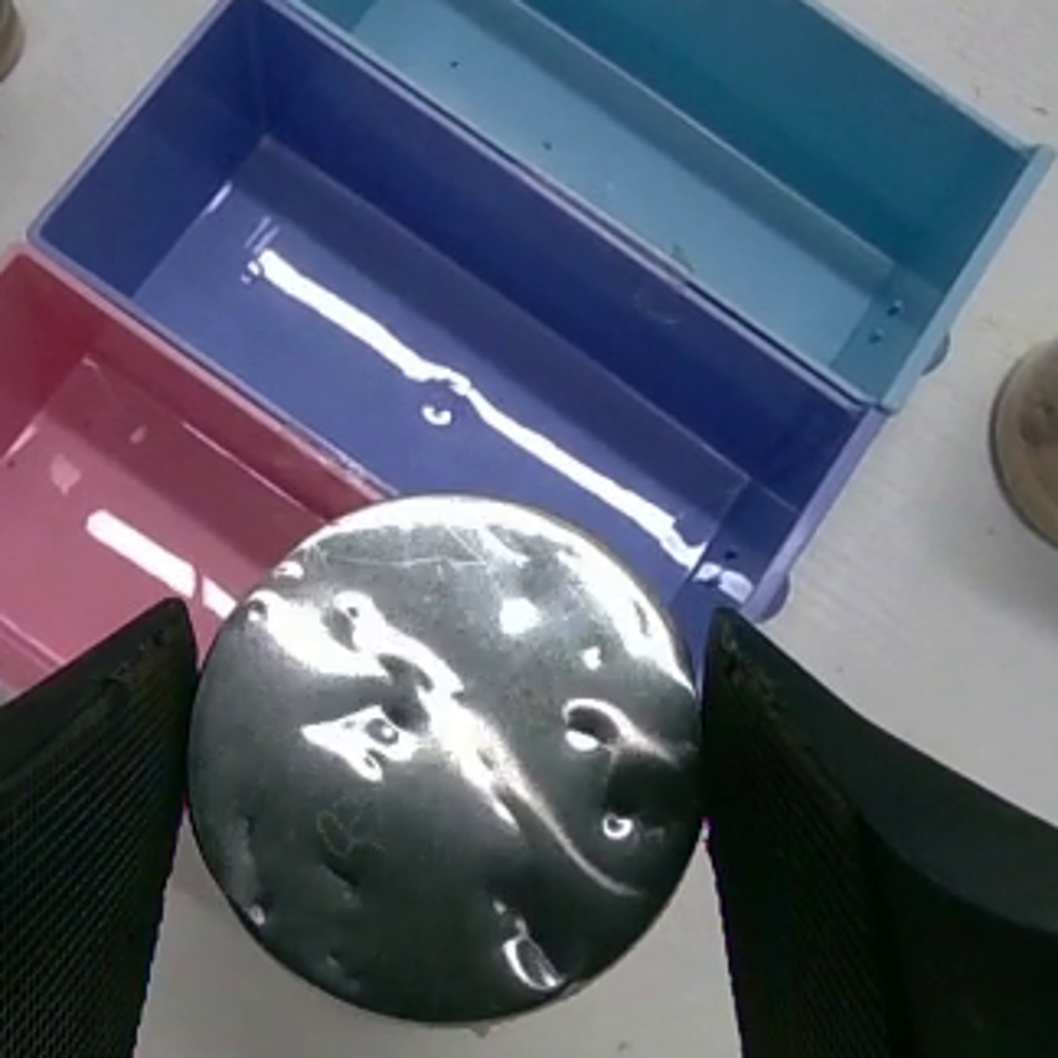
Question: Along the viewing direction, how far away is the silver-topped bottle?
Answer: about 0.134 m

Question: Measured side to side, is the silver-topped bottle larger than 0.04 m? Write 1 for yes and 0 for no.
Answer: 1

